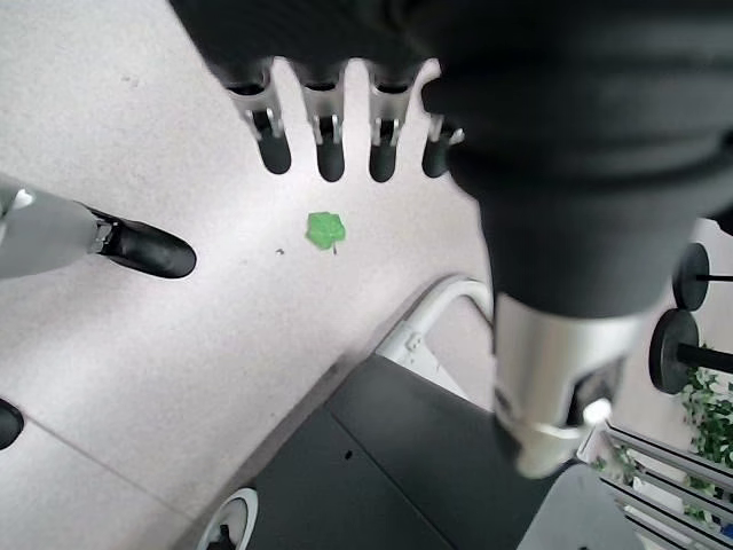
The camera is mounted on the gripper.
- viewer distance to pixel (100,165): 48.5 cm
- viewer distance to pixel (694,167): 5.0 cm
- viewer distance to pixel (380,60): 7.7 cm
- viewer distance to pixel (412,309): 73.1 cm
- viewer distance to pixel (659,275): 6.0 cm
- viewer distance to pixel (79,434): 49.0 cm
